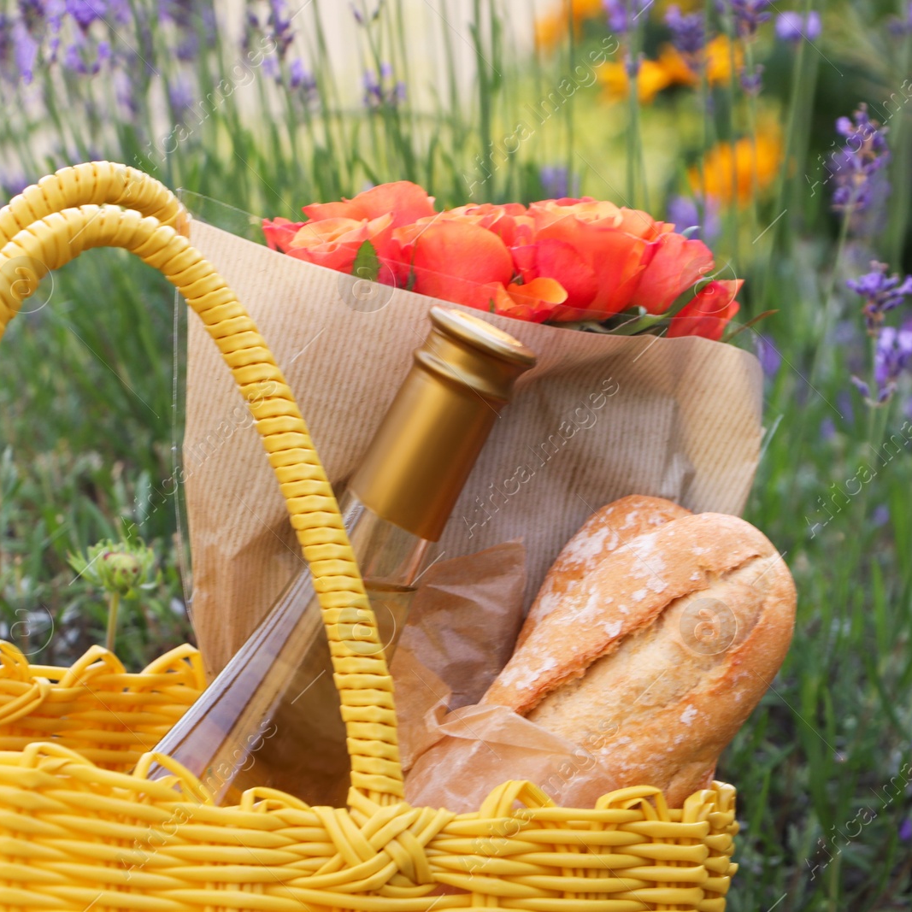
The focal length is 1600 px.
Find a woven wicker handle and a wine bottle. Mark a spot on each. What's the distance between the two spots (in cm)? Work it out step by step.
Woven wicker handle: pixel (255, 376), depth ≈ 44.9 cm
Wine bottle: pixel (389, 554), depth ≈ 48.8 cm
Gap across the image ≈ 6.3 cm
Depth gap = 48.8 − 44.9 = 3.9 cm
Total distance = √(gap across the image² + depth gap²) = √(6.3² + 3.9²) = 7.4 cm
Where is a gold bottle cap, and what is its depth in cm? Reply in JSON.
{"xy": [439, 423], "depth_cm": 45.9}
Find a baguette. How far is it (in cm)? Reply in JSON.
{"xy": [660, 651], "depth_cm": 48.7}
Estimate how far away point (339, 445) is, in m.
0.503
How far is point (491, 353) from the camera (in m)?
0.452
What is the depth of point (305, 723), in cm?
50.1
